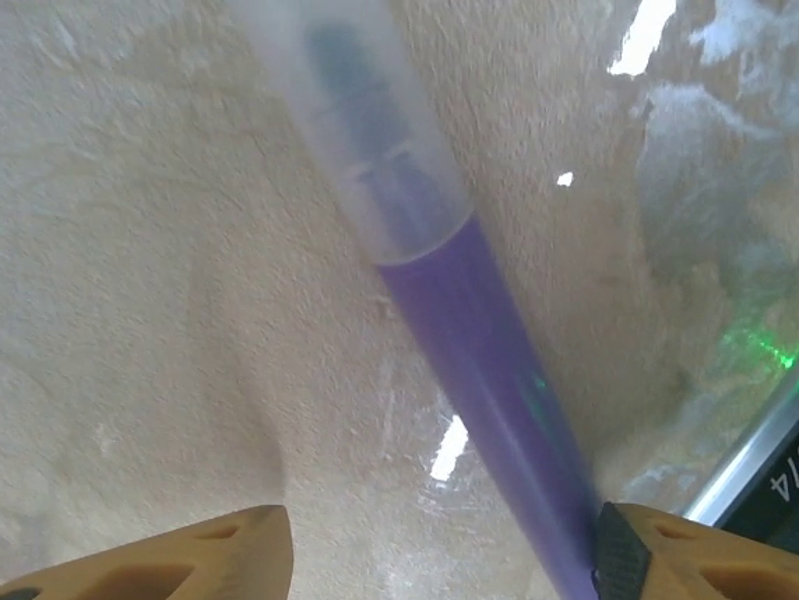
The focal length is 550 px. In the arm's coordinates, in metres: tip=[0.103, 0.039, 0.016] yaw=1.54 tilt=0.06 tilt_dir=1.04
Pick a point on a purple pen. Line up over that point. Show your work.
Purple pen: pixel (475, 350)
Where the gripper would land: (445, 487)
Gap right in the image ≈ 0.004 m
Gap up in the image ≈ 0.032 m
Image right, in the arm's axes = (cos(yaw), sin(yaw)) = (cos(1.54), sin(1.54)) = (0.031, 1.000)
Image up, in the arm's axes = (-sin(yaw), cos(yaw)) = (-1.000, 0.031)
Move = gap right · image right + gap up · image up = 0.004 · (0.031, 1.000) + 0.032 · (-1.000, 0.031) = (-0.032, 0.005) m
Goal = tip + move = (0.103, 0.039) + (-0.032, 0.005) = (0.071, 0.044) m
Distance to move = √((-0.032)² + 0.005²) = 0.032 m
Lined up already (within 0.02 m)? 0.032 ≥ 0.02, so no
